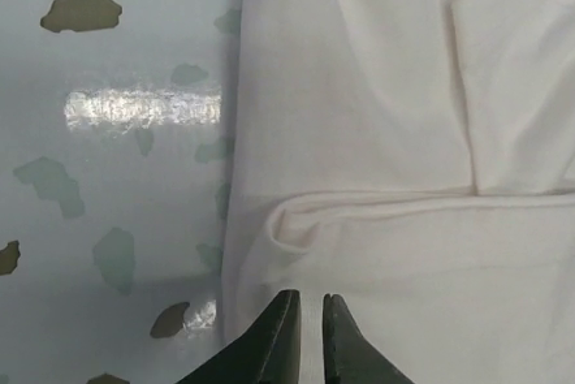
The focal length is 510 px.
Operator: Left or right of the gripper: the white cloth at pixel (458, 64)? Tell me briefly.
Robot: With the gripper as reference, the white cloth at pixel (458, 64) sits to the right.
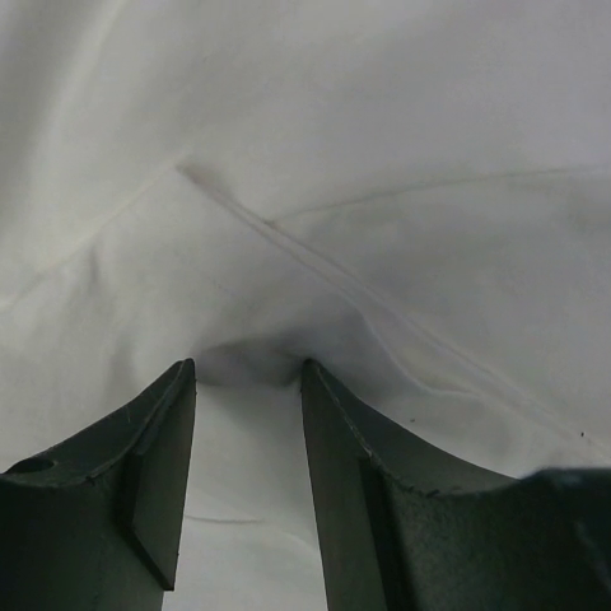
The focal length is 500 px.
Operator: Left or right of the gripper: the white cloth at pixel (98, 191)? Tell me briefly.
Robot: With the gripper as reference, the white cloth at pixel (98, 191) sits to the left.
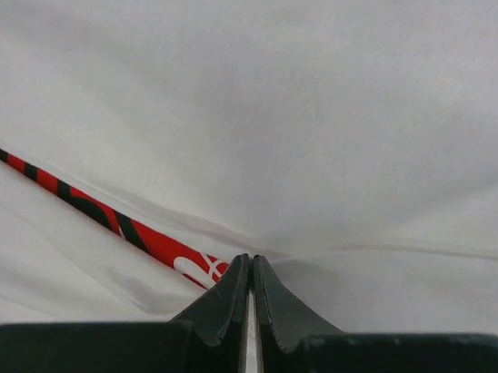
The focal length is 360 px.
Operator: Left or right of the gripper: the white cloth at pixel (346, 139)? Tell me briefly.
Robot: With the gripper as reference, the white cloth at pixel (346, 139) sits to the right.
